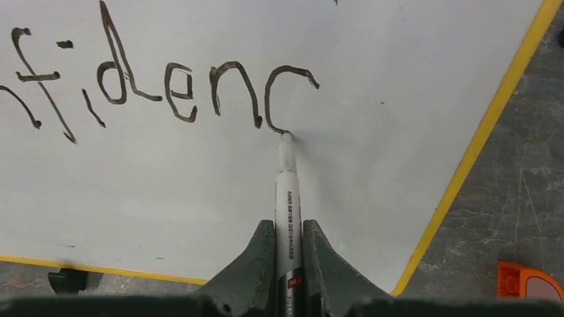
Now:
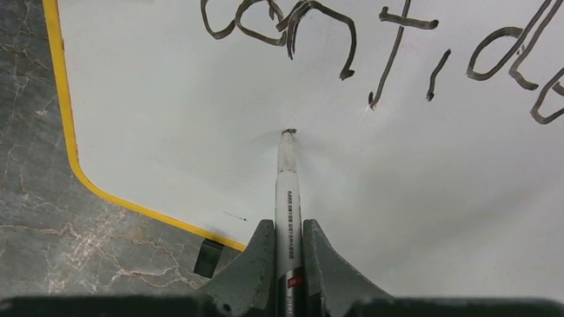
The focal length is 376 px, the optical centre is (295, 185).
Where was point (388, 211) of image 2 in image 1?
[157, 212]
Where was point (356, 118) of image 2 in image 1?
[72, 151]
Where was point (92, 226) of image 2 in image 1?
out of view
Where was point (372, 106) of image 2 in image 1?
[73, 140]
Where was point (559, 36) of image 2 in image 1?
[136, 54]
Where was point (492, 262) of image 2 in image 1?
hidden
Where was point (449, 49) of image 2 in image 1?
[81, 85]
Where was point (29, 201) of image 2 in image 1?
out of view
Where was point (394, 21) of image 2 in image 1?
[29, 78]
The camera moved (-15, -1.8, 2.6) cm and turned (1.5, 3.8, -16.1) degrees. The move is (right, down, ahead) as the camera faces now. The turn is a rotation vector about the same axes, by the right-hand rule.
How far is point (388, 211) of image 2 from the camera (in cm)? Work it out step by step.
Match in image 1: (157, 212)
Lens distortion: small
Without the rotation = (157, 212) rotated by (-1.5, -3.8, 16.1) degrees = (125, 179)
Disparity in x = 125 − 388 = -263 px
Pixels from centre = 125 − 295 = -170 px
Depth = (focal length × move right − pixels from centre × move ahead) / disparity = (376 × (-15) − (-170) × 2.6) / (-263) = (-5640 − (-442)) / (-263) = -5198 / (-263) = 19.8 cm
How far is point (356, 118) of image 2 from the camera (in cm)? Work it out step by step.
Match in image 1: (72, 151)
Lens distortion: small
Without the rotation = (72, 151) rotated by (-1.5, -3.8, 16.1) degrees = (56, 93)
Disparity in x = 56 − 356 = -300 px
Pixels from centre = 56 − 295 = -239 px
Depth = (focal length × move right − pixels from centre × move ahead) / disparity = (376 × (-15) − (-239) × 2.6) / (-300) = (-5640 − (-621.4)) / (-300) = -5018.6 / (-300) = 16.7 cm
